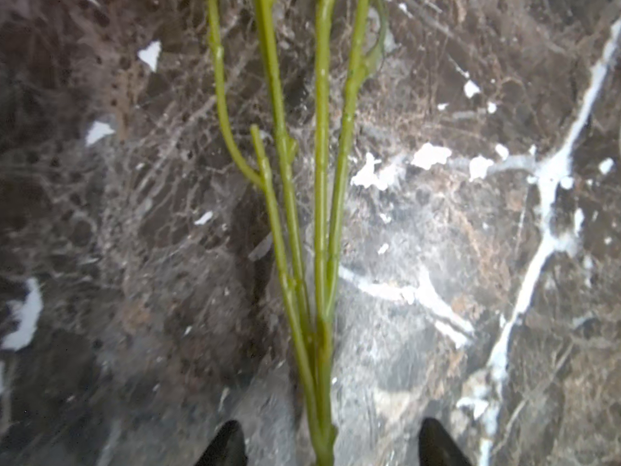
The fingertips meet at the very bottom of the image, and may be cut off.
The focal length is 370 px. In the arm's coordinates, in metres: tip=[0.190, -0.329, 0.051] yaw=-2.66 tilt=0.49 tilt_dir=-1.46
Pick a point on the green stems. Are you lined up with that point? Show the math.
Green stems: at (321, 253)
Spot straight below the gripper: (311, 384)
Error right in the picture ≈ 0.004 m
Error up in the picture ≈ 0.042 m
Picture right, in the arm's axes = (cos(yaw), sin(yaw)) = (cos(-2.66), sin(-2.66)) = (-0.886, -0.463)
Picture up, in the arm's axes = (-sin(yaw), cos(yaw)) = (0.463, -0.886)
Move = error right × picture right + error up × picture up = 0.004 × (-0.886, -0.463) + 0.042 × (0.463, -0.886) = (0.016, -0.039) m
New position = tip + move = (0.190, -0.329) + (0.016, -0.039) = (0.206, -0.368) m
Distance to move = √(0.016² + (-0.039)²) = 0.042 m
Lined up (within 0.02 m)? 0.042 ≥ 0.02, so no
